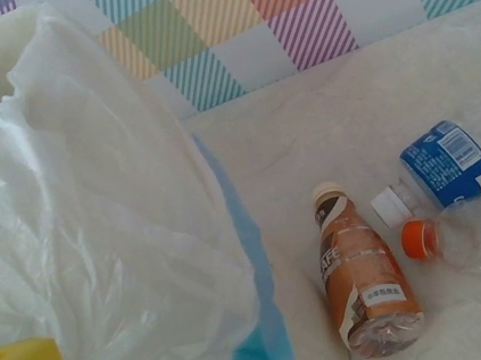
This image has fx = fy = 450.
Operator: Which vertical rule-of-thirds line is the blue-labelled bottle at pixel (455, 162) farther from: left or right?
Robot: left
Operator: If a camera's view just spans the blue-labelled bottle at pixel (455, 162), would the white cap at pixel (389, 206) at that same distance fit inside it too?
Robot: yes
Operator: If the camera panned left, would the blue-labelled bottle at pixel (455, 162)'s distance from the centre of the view grow?
Robot: yes
